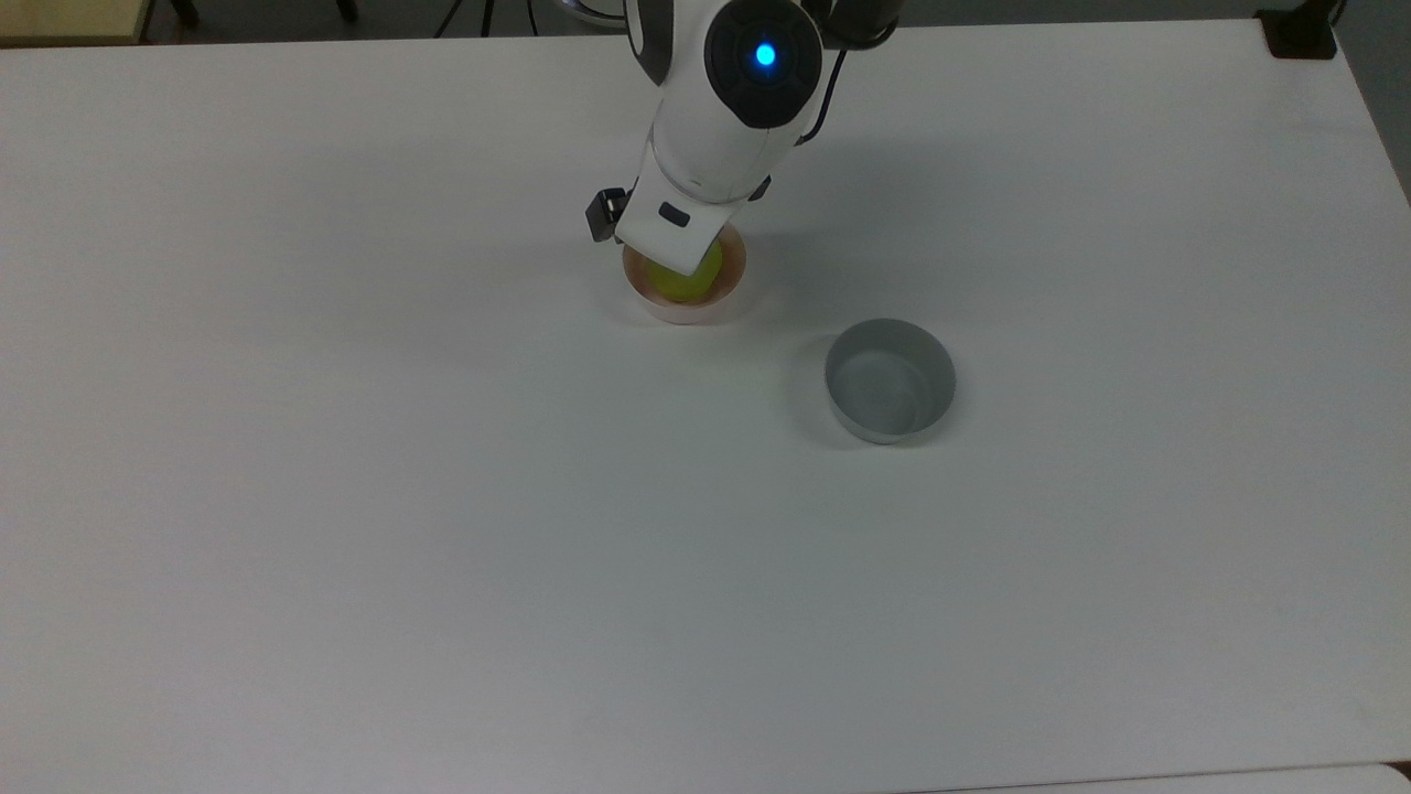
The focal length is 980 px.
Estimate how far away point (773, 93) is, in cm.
54.7
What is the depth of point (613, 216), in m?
0.770
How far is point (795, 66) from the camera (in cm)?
54.9
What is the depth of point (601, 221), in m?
0.788
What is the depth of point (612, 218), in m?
0.773
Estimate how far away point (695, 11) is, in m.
0.559
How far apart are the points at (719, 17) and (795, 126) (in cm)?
7.4
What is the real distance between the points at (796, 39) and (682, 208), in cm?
16.0
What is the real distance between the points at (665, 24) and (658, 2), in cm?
1.3
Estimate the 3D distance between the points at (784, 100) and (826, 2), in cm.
9.9
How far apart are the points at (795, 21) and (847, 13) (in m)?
0.081
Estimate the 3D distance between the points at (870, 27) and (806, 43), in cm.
9.5
